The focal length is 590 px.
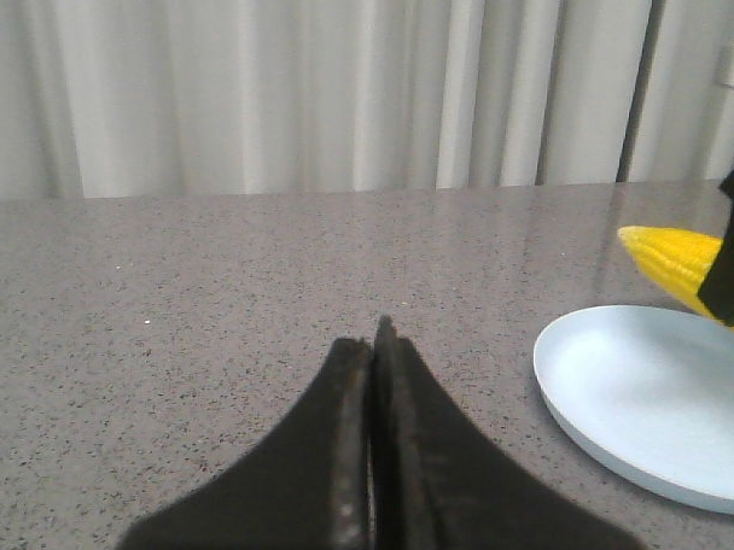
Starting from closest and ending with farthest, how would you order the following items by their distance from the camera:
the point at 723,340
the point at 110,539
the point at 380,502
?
the point at 380,502
the point at 110,539
the point at 723,340

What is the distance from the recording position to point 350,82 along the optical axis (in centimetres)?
68.7

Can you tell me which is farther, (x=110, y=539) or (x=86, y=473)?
(x=86, y=473)

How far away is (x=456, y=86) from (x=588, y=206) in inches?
8.36

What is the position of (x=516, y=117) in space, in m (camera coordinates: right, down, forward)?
(0.188, -0.198, 0.736)

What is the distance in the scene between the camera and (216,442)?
13.57 inches

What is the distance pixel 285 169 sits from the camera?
0.722m

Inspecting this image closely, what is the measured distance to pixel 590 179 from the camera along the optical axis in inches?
30.84

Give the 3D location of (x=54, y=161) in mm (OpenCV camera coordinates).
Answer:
(-364, -133, 695)

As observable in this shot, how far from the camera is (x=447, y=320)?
46.5 cm

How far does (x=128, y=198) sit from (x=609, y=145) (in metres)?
0.602

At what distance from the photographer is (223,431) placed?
1.157 ft

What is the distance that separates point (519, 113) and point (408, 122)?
0.140 meters

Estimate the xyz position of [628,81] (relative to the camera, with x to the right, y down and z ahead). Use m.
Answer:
(0.328, -0.243, 0.732)

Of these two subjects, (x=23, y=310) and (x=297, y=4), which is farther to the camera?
(x=297, y=4)

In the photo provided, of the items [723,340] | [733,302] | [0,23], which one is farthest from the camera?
[0,23]

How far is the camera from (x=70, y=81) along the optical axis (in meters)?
0.637

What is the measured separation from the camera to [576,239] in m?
0.611

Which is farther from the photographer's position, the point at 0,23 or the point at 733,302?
the point at 0,23

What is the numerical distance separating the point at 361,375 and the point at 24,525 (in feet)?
0.897

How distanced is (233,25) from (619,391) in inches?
20.62

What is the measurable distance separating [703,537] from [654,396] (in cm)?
10.3

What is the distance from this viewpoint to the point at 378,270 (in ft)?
1.767
